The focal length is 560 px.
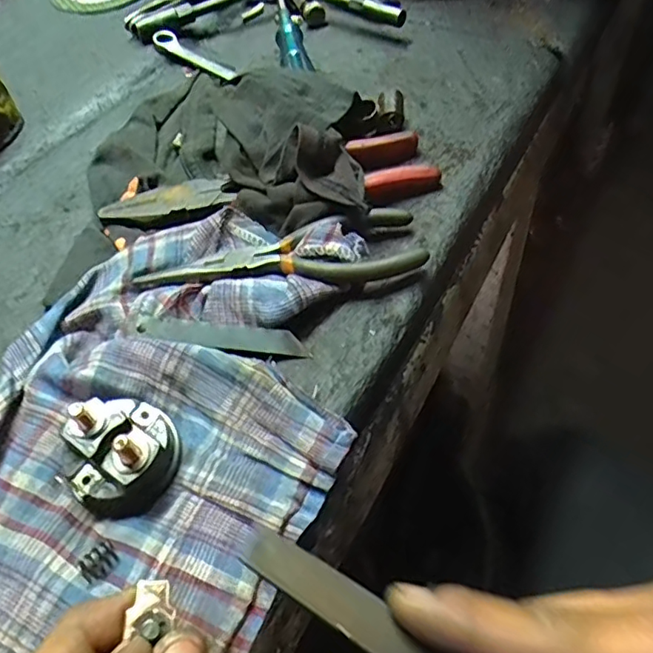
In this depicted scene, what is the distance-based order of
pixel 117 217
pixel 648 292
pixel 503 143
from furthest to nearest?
pixel 648 292 > pixel 503 143 > pixel 117 217

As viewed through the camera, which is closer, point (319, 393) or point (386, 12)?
point (319, 393)

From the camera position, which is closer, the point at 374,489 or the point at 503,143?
the point at 374,489

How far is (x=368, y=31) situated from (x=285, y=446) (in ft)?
1.220

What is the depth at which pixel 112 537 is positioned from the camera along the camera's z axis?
23.1 cm

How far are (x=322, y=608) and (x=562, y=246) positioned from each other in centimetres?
129.3

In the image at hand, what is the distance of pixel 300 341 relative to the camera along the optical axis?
283 millimetres

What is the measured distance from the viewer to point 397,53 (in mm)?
438

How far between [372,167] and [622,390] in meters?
1.283

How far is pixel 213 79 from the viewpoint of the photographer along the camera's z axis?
43.2 cm

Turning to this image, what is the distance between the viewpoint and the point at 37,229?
340mm

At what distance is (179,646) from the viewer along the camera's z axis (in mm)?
180

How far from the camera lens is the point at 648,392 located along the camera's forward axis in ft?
4.663

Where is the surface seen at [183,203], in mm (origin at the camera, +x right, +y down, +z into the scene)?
(-85, -73, 329)

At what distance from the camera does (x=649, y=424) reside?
1.396 m

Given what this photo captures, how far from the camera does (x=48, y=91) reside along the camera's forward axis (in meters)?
0.432

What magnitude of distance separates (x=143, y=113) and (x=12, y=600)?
12.09 inches

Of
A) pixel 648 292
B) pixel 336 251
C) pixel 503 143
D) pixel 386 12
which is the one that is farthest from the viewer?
pixel 648 292

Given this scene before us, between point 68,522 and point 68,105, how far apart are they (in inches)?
12.70

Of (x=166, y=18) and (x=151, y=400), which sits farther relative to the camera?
(x=166, y=18)

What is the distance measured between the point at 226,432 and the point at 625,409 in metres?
1.421

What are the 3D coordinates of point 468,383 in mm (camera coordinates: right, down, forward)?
(173, 69, 687)

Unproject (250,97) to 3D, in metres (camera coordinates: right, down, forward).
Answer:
(-0.048, -0.146, 0.349)
